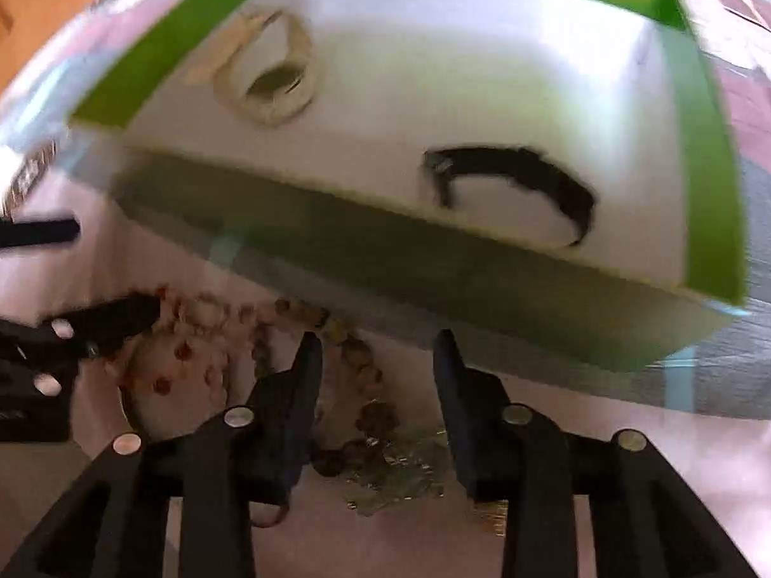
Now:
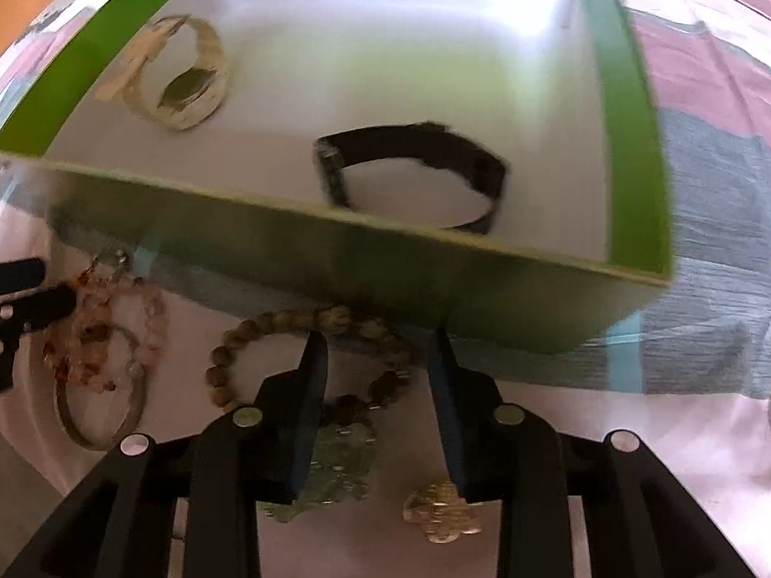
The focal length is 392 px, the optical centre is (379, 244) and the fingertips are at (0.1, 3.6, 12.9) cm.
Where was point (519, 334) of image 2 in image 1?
[594, 349]
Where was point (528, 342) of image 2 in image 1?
[601, 358]
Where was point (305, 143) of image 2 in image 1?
[409, 152]
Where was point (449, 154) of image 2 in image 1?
[543, 179]
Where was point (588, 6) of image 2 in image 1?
[666, 47]
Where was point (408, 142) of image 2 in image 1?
[506, 163]
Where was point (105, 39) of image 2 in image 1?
[191, 24]
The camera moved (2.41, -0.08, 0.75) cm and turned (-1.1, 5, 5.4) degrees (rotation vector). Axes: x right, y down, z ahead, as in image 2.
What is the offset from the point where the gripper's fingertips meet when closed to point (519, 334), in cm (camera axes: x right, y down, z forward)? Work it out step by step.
Match in image 1: (594, 349)
Lens distortion: too large to triangulate
Estimated depth: about 11.0 cm
Right of the camera: about 4.2 cm
Down from the camera: about 2.7 cm
From the fingertips = (right, down, depth) - fingertips = (4.2, 2.7, 11.0) - (0.1, 3.6, 12.9) = (4.1, -0.9, -1.9) cm
Between the fingers? maybe
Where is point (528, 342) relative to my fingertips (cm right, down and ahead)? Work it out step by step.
Match in image 1: (601, 358)
Lens distortion: too large to triangulate
Estimated depth: about 11.6 cm
Right of the camera: about 4.8 cm
Down from the camera: about 3.1 cm
From the fingertips = (right, down, depth) - fingertips = (4.8, 3.1, 11.6) - (0.1, 3.6, 12.9) = (4.7, -0.5, -1.3) cm
Between the fingers? maybe
